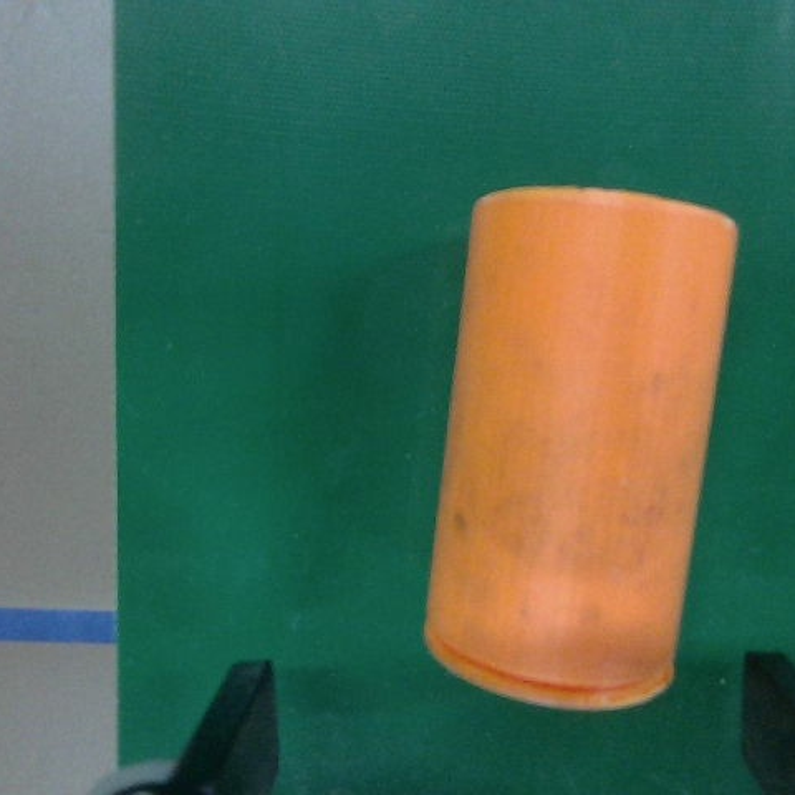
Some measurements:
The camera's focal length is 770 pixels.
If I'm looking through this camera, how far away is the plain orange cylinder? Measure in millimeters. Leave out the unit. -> 121
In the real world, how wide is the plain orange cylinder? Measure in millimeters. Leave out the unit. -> 45
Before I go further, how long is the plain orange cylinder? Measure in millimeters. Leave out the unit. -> 83
